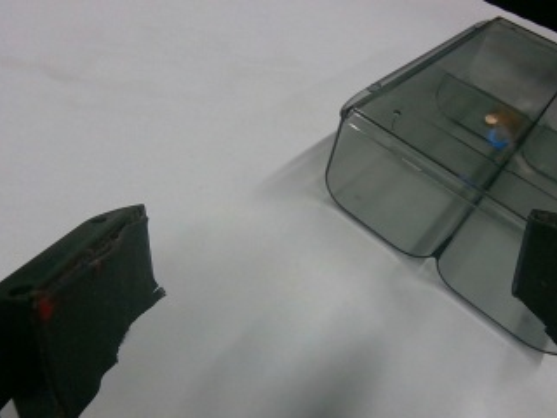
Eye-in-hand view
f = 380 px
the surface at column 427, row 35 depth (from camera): 32.7 centimeters
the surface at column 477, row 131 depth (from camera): 23.7 centimeters
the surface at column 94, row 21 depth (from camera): 25.8 centimeters
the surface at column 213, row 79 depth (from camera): 23.4 centimeters
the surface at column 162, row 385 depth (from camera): 12.0 centimeters
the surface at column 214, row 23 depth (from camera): 28.3 centimeters
